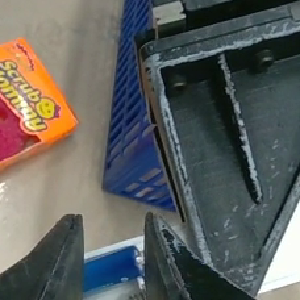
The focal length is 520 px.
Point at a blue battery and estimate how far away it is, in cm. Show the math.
Pixel: (113, 266)
Opposite edges: (104, 252), (116, 285)
Apparent span = sqrt((116 - 104)^2 + (285 - 252)^2) = 35 px
True span ≈ 1.1 cm
Depth = focal length * true span / apparent span = 520 * 1.1 / 35 = 16.3 cm
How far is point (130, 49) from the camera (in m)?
0.565
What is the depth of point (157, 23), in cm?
16.1
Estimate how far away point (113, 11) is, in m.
0.638
